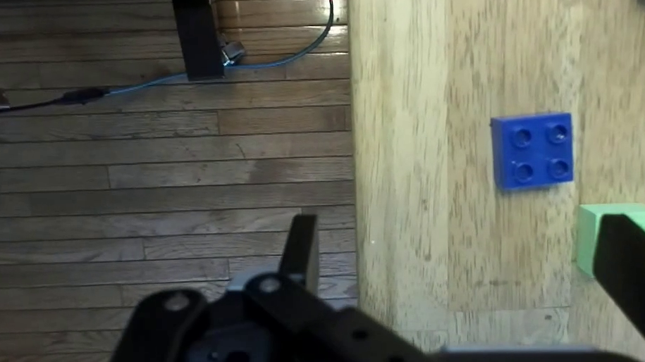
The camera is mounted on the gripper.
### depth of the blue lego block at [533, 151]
around 22.8 centimetres

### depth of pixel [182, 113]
around 119.1 centimetres

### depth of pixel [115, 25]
around 115.2 centimetres

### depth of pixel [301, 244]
around 13.6 centimetres

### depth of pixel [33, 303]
around 131.8 centimetres

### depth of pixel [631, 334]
around 26.4 centimetres

